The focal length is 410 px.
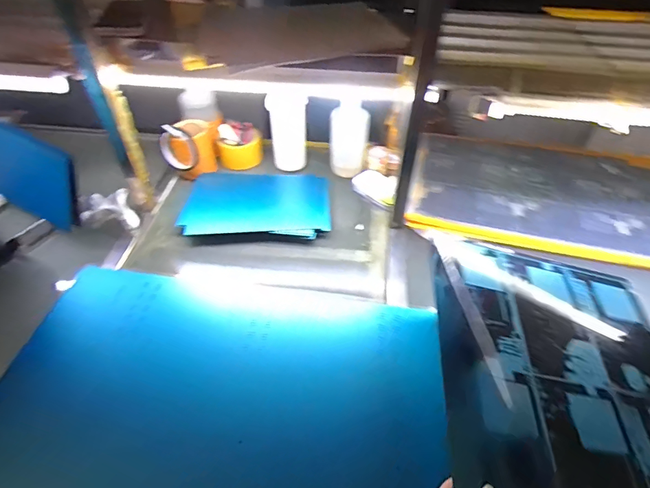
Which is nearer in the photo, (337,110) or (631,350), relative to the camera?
(631,350)

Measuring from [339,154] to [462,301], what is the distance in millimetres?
452

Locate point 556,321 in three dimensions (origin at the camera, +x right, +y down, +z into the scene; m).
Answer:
(0.328, 0.109, 0.586)

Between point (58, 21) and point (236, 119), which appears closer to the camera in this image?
point (58, 21)

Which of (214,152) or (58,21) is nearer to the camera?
(58,21)

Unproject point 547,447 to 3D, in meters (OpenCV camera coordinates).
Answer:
(0.248, 0.226, 0.461)

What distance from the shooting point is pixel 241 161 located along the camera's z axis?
911 mm

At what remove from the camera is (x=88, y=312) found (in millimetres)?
587

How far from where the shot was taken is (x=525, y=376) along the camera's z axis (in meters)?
0.514

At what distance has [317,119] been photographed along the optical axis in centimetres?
85.4

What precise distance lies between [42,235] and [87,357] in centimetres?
25.3

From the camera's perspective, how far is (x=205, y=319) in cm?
63.5

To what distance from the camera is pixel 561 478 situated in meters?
0.448

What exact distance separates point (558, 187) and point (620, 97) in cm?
33.1

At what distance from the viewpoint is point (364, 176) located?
880mm

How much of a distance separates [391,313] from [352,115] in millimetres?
417

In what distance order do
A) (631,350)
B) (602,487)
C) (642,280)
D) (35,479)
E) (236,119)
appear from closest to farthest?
(602,487)
(35,479)
(631,350)
(642,280)
(236,119)

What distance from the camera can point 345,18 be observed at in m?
0.842

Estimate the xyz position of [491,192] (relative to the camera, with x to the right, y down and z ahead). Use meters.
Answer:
(0.361, -0.111, 0.897)

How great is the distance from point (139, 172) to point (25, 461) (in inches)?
18.38

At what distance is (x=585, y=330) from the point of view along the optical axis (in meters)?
0.589

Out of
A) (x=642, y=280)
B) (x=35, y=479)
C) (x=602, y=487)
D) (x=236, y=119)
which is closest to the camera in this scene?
(x=602, y=487)

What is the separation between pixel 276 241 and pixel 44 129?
1.785 ft
